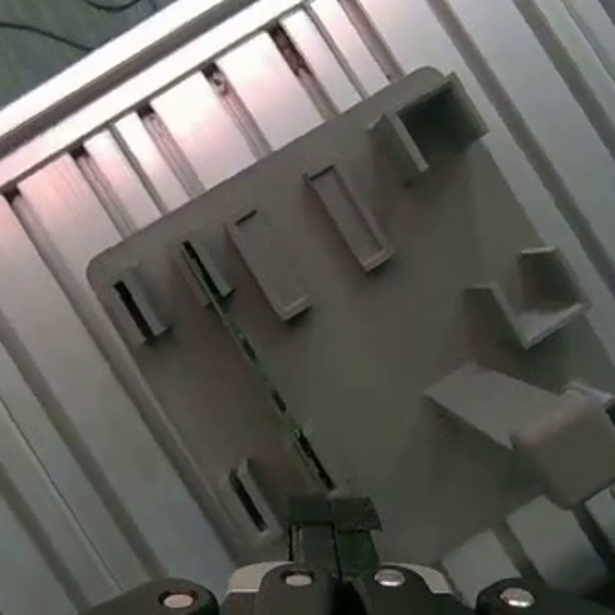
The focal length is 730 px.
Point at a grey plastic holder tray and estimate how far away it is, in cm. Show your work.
Position in the image: (346, 320)
Endpoints: (260, 161), (476, 530)
Apparent size = sqrt((476 - 260)^2 + (530 - 161)^2) = 428 px
Physical size ≈ 21.5 cm
Distance from the camera = focal length * physical size / apparent size = 730 * 21.5 / 428 = 36.7 cm
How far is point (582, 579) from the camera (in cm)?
36.9
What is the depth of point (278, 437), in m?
0.36
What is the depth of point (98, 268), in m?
0.36
